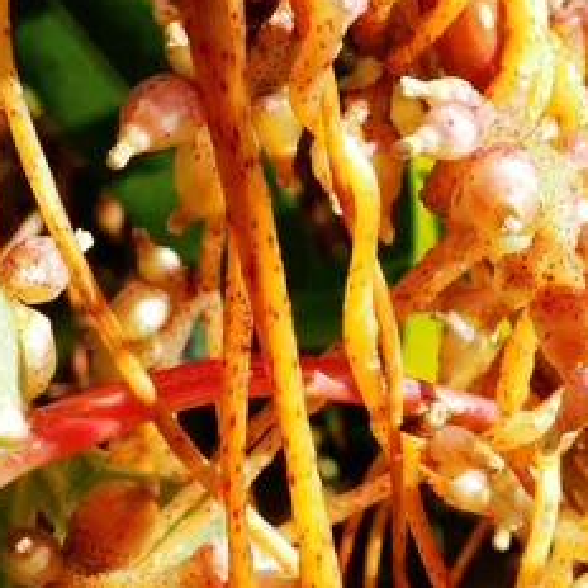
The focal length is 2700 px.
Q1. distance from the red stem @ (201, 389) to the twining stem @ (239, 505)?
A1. 0.009m

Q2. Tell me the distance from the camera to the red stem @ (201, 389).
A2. 0.127m

